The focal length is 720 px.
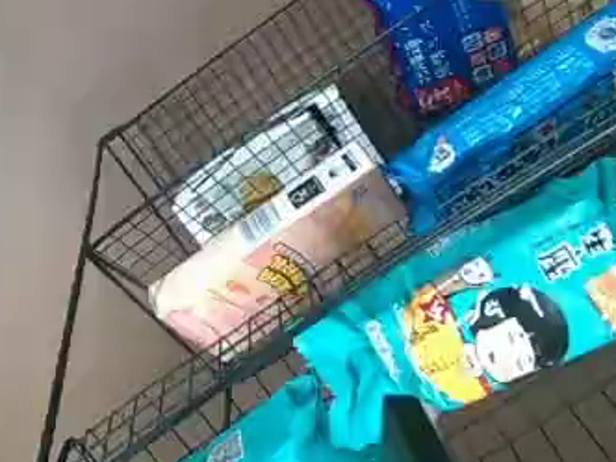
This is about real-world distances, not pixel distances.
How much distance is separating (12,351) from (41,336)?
0.033 m

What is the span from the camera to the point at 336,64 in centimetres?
58.2

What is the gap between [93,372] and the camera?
649 millimetres

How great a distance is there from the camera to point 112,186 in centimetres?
60.1

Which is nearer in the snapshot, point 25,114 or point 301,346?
point 301,346

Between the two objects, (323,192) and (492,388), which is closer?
(492,388)

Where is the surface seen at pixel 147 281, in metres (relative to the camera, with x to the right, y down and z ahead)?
(-0.141, 0.044, 0.625)

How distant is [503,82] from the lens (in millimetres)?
415

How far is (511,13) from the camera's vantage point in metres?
0.522

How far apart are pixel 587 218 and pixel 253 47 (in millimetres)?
389

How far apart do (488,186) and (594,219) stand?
18.7cm

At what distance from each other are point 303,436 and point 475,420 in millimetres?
457

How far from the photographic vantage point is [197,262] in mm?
420

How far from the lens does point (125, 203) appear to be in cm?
60.5

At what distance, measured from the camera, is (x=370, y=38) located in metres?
0.575

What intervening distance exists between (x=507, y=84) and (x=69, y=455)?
0.296 meters

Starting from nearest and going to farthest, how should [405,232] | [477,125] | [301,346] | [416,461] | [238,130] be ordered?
[416,461] → [301,346] → [477,125] → [405,232] → [238,130]

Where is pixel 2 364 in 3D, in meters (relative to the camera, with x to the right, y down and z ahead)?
(-0.279, 0.123, 0.644)

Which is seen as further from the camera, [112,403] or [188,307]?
[112,403]

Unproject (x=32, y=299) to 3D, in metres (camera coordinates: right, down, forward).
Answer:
(-0.246, 0.062, 0.628)

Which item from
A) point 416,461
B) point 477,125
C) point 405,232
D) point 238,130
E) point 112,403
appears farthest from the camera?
point 112,403

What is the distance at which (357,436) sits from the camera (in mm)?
256

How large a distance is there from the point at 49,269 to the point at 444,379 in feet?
1.520
